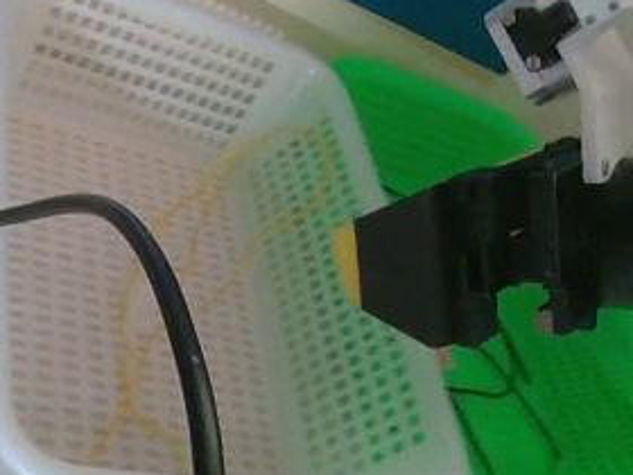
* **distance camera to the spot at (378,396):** 20.6 inches
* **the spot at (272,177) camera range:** 25.4 inches
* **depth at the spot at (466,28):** 28.5 inches
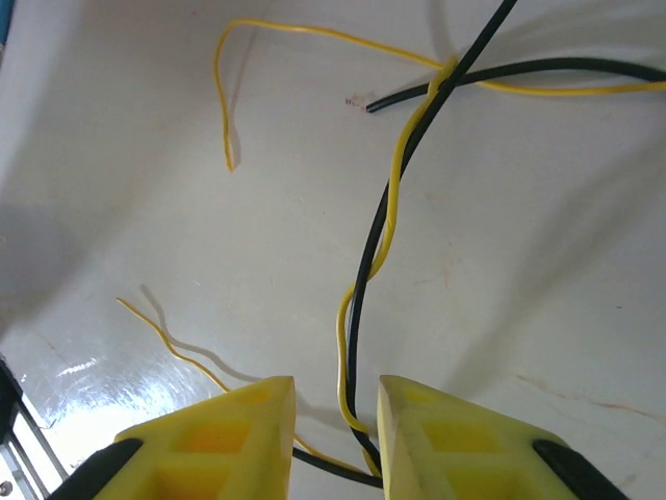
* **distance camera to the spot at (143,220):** 8.6 inches
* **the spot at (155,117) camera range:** 8.3 inches
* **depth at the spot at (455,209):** 5.2 inches
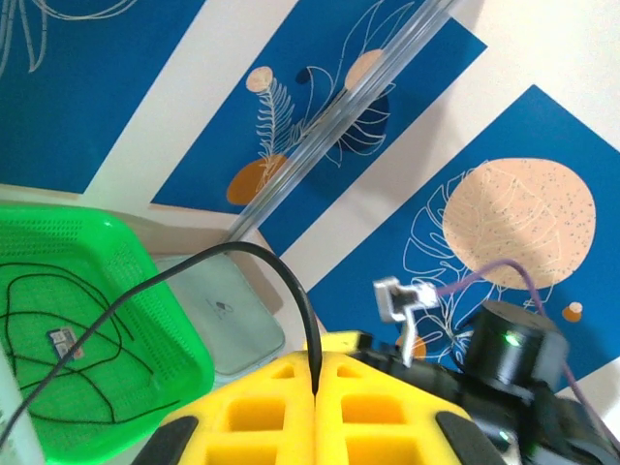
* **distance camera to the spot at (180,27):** 19.4 inches
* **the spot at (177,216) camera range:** 31.6 inches
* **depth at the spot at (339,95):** 31.3 inches
